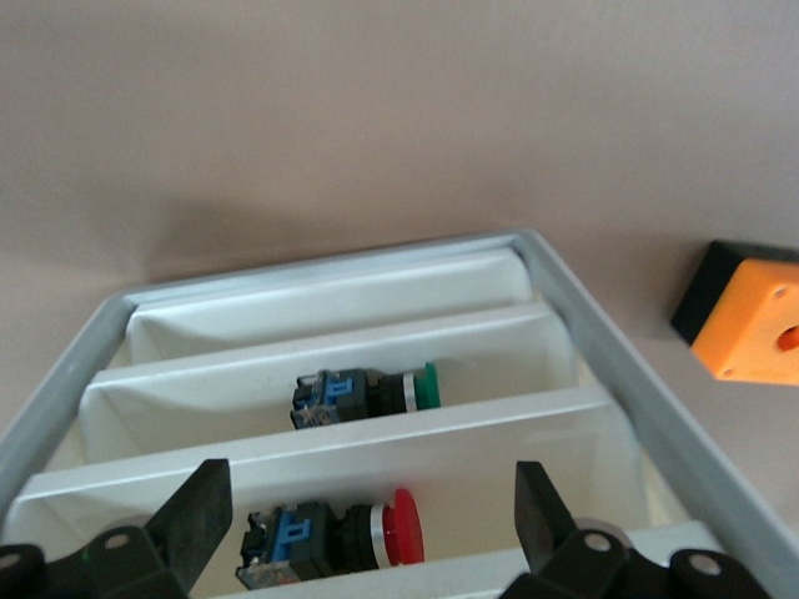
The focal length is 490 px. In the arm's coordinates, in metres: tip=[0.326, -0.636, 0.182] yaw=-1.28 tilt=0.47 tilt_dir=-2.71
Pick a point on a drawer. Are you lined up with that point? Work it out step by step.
Drawer: at (649, 386)
Going straight down, the gripper lands at: (365, 256)
Offset right in the image: about 0.115 m
Offset up in the image: about 0.004 m
Image right, in the arm's axes = (cos(yaw), sin(yaw)) = (cos(-1.28), sin(-1.28)) = (0.287, -0.958)
Image up, in the arm's axes = (-sin(yaw), cos(yaw)) = (0.958, 0.287)
Move = offset right * image right + offset up * image up = 0.115 * (0.287, -0.958) + 0.004 * (0.958, 0.287) = (0.037, -0.109) m
New position = tip + move = (0.326, -0.636) + (0.037, -0.109) = (0.363, -0.745) m
Distance to move = sqrt(0.037^2 + (-0.109)^2) = 0.115 m
Lined up (within 0.02 m)? 0.115 >= 0.02, so no
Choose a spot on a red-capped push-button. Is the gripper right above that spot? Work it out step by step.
Red-capped push-button: at (330, 537)
Going straight down, the gripper lands at: (365, 256)
Offset right in the image: about -0.022 m
Offset up in the image: about -0.059 m
Image right, in the arm's axes = (cos(yaw), sin(yaw)) = (cos(-1.28), sin(-1.28)) = (0.287, -0.958)
Image up, in the arm's axes = (-sin(yaw), cos(yaw)) = (0.958, 0.287)
Move = offset right * image right + offset up * image up = -0.022 * (0.287, -0.958) + (-0.059) * (0.958, 0.287) = (-0.063, 0.004) m
New position = tip + move = (0.326, -0.636) + (-0.063, 0.004) = (0.263, -0.632) m
Distance to move = sqrt((-0.063)^2 + 0.004^2) = 0.063 m
Lined up (within 0.02 m)? 0.063 >= 0.02, so no
